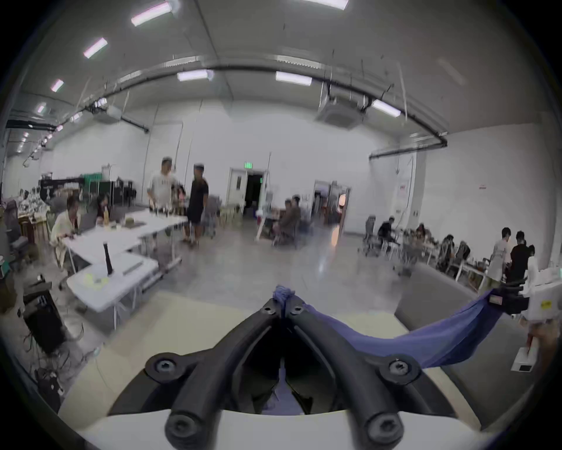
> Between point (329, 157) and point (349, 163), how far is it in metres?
~0.98 m
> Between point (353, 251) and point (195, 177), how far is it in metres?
~4.57 m
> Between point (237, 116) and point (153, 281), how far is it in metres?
~6.76 m
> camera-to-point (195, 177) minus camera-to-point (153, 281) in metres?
~1.07 m
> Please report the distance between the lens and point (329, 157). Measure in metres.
~6.50 m
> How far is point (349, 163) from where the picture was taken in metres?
~6.59 m
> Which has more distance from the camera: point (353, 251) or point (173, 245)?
point (353, 251)
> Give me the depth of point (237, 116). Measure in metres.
~5.86 m
